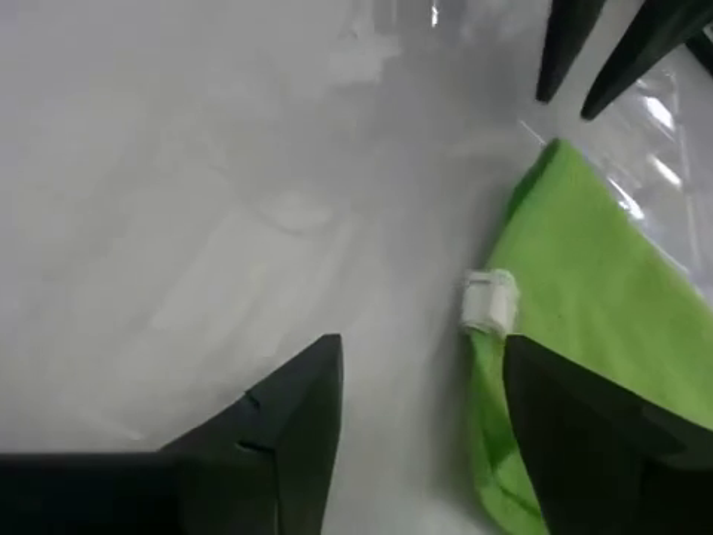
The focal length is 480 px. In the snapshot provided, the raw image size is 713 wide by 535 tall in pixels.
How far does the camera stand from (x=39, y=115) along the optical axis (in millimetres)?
112

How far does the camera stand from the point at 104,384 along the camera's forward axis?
0.100 metres

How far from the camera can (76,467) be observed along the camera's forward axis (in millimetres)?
35

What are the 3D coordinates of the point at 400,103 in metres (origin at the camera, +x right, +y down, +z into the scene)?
(0.018, -0.065, 0.190)

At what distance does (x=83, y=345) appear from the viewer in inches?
3.95

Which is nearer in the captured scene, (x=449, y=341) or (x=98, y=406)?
(x=98, y=406)

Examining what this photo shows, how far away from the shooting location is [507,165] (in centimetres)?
21.7

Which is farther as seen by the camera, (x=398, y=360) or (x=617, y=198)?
(x=617, y=198)

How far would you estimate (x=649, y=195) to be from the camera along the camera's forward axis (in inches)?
11.35

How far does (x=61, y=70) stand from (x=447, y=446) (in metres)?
0.143

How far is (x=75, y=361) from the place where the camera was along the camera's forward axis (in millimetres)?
98

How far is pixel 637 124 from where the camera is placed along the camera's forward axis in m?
0.320

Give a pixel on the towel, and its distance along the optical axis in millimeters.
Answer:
(627, 297), 202 millimeters

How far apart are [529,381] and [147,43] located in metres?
0.132

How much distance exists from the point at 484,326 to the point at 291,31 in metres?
0.121

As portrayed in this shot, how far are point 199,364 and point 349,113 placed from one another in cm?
10.3

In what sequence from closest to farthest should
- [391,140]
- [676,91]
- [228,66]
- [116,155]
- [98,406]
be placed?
[98,406] < [116,155] < [228,66] < [391,140] < [676,91]

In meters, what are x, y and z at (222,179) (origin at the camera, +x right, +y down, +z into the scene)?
(-0.036, -0.024, 0.133)
